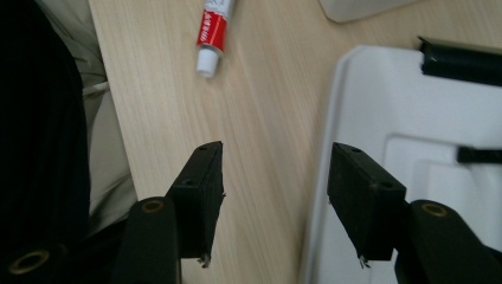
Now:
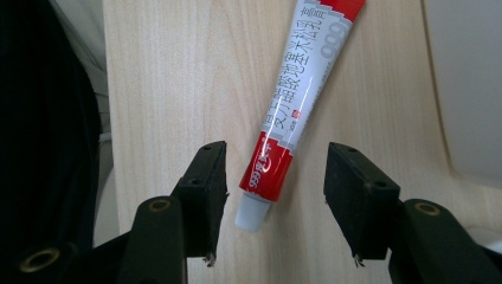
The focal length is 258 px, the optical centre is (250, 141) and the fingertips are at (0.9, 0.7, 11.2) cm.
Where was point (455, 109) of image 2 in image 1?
out of view
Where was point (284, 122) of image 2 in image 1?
[216, 0]
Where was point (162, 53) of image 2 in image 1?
out of view
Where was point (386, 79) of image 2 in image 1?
out of view
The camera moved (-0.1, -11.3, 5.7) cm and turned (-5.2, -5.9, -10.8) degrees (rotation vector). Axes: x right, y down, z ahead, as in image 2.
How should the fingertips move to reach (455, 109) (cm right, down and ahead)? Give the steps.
Match in image 1: out of view, so can't triangulate
Estimated depth ≈ 12.2 cm
Right of the camera = (x − centre x) × depth / focal length = (455 − 250) × 12.2 / 258 = 9.7 cm
Down from the camera = (y − centre y) × depth / focal length = (109 − 141) × 12.2 / 258 = -1.5 cm
Offset = (right, down, depth) − fingertips = (9.7, -1.5, 12.2) − (0.9, 0.7, 11.2) = (8.8, -2.2, 1.0) cm
Would closing now pinch that exact spot? no
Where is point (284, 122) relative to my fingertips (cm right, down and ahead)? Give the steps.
Match in image 1: (216, 0)
Lens distortion: small
Corrected for the turn = (216, 0) rotated by (5.2, 5.9, 10.8) degrees = (272, -33)
Shift in y = -33 − 122 = -155 px
Pixels from centre = -33 − 141 = -174 px
Depth = (focal length × move down − pixels from centre × move ahead) / shift = (258 × (-11.3) − (-174) × 5.7) / (-155) = (-2915.4 − (-991.8)) / (-155) = -1923.6 / (-155) = 12.4 cm
Right of the camera = (x − centre x) × depth / focal length = (284 − 250) × 12.4 / 258 = 1.6 cm
Down from the camera = (y − centre y) × depth / focal length = (122 − 141) × 12.4 / 258 = -0.9 cm
Offset = (right, down, depth) − fingertips = (1.6, -0.9, 12.4) − (0.9, 0.7, 11.2) = (0.7, -1.6, 1.2) cm
Would closing now pinch that exact spot? no
